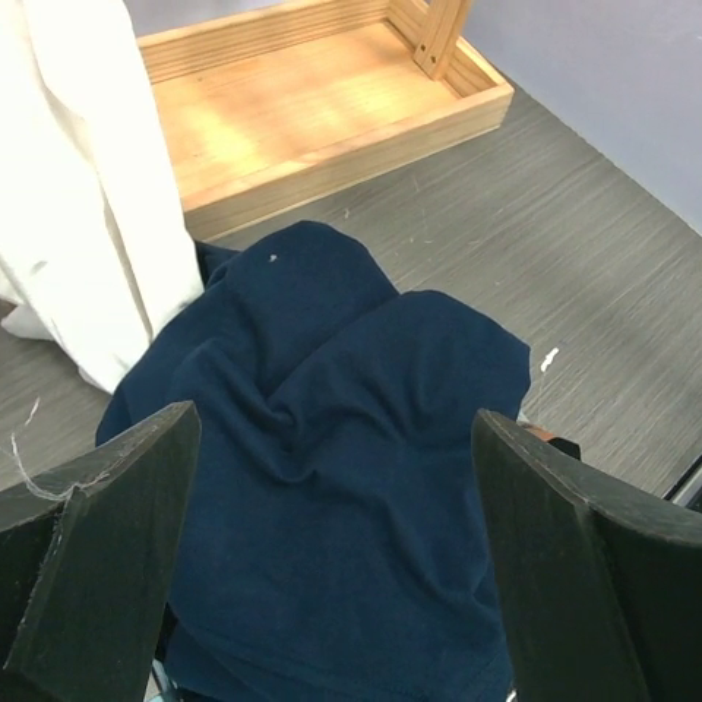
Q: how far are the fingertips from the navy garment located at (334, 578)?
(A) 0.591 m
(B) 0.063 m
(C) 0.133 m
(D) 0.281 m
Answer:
C
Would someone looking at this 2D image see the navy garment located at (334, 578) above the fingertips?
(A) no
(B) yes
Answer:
A
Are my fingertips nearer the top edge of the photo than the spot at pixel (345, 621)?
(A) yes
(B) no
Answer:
A
